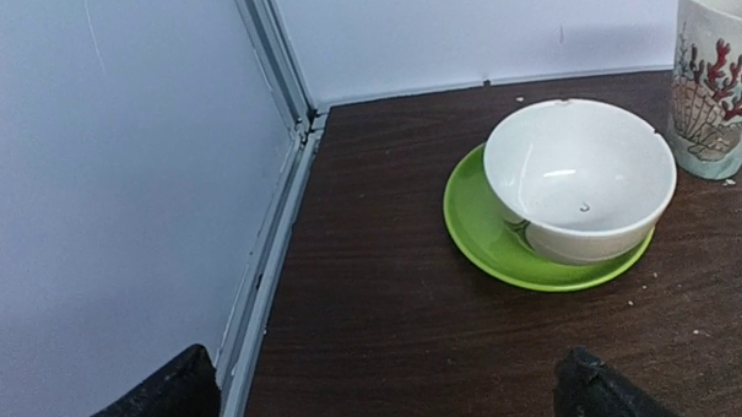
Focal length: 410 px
shift to point the gripper at the mug at (716,113) - 9.2 in to the right, 1.0 in up.
the mug at (716,113) depth - 8.8 in.
